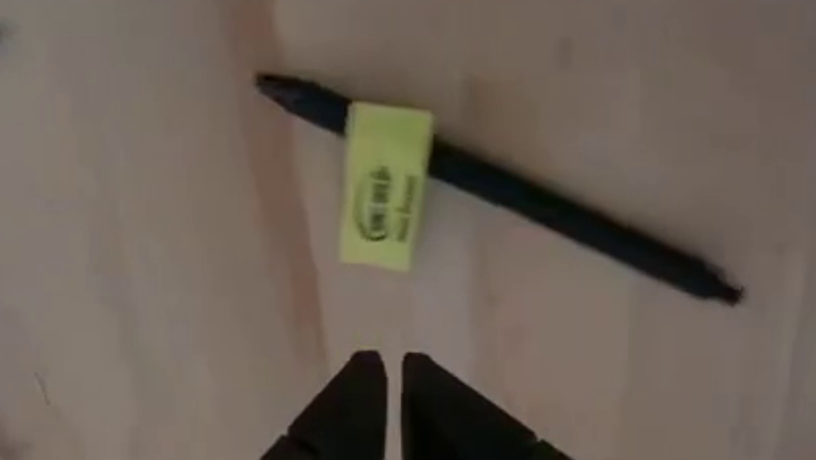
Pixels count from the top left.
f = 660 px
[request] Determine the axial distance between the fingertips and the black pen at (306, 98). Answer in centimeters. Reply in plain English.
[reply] Ignoring sideways offset, the black pen at (306, 98) is ahead of the fingertips along the gripper's pointing direction by 8.7 cm.
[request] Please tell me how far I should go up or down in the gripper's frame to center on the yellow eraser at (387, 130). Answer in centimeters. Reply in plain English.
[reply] The up/down move of the end effector in its own frame that lines it up with the yellow eraser at (387, 130) is 3.3 cm up.
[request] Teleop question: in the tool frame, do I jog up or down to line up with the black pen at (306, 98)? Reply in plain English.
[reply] In the tool frame, the vertical direction toward the black pen at (306, 98) is up.
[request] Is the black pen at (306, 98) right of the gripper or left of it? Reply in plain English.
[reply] Measured against the claw, the black pen at (306, 98) lies left.
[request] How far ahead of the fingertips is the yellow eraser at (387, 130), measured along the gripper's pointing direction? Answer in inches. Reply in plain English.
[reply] Counting only the direction the gripper points, the yellow eraser at (387, 130) is ahead of the jaw tips by 3.1 in.
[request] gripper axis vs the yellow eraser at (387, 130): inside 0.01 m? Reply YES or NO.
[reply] NO
